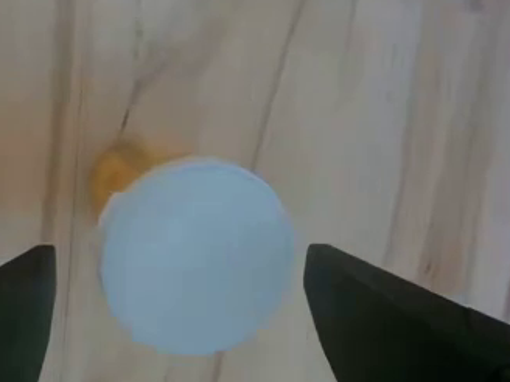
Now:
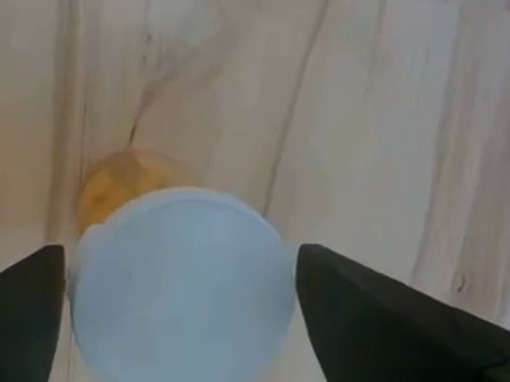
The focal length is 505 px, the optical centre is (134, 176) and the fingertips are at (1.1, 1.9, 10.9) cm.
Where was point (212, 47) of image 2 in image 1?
[197, 43]
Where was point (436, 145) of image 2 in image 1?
[404, 136]
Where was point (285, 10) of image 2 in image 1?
[264, 9]
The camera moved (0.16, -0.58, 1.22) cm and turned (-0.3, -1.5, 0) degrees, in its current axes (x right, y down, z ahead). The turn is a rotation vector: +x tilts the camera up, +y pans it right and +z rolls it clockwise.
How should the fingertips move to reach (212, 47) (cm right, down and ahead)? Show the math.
Same point in image 1: (197, 43)
Lens distortion: small
Corrected for the turn = (197, 43) rotated by (0.3, 1.5, 0) degrees = (211, 40)
Shift in y = 40 - 47 = -7 px, too small to triangulate
Depth by eye ≈ 15.4 cm
Right of the camera = (x - centre x) · depth / focal length = (212 - 134) · 15.4 / 505 = 2.4 cm
Down from the camera = (y - centre y) · depth / focal length = (47 - 176) · 15.4 / 505 = -3.9 cm
From the fingertips = (right, down, depth) - fingertips = (2.4, -3.9, 15.4) - (1.1, 1.9, 10.9) = (1.3, -5.8, 4.5) cm
Between the fingers? no
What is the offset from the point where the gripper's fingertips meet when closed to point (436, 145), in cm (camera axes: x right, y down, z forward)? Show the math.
Same point in image 1: (404, 136)
Lens distortion: small
Corrected for the turn = (404, 136) rotated by (0.3, 1.5, 0) degrees = (421, 133)
Shift in x = 421 - 436 = -15 px
Pixels from centre = 421 - 134 = 287 px
Depth = (focal length · move right - pixels from centre · move ahead) / shift = (505 · 0.16 - 287 · 1.22) / (-15) = (80.8 - 350.14) / (-15) = -269.34 / (-15) = 18.0 cm
Right of the camera = (x - centre x) · depth / focal length = (436 - 134) · 18.0 / 505 = 10.8 cm
Down from the camera = (y - centre y) · depth / focal length = (145 - 176) · 18.0 / 505 = -1.1 cm
From the fingertips = (right, down, depth) - fingertips = (10.8, -1.1, 18.0) - (1.1, 1.9, 10.9) = (9.7, -3.0, 7.1) cm
Between the fingers? no
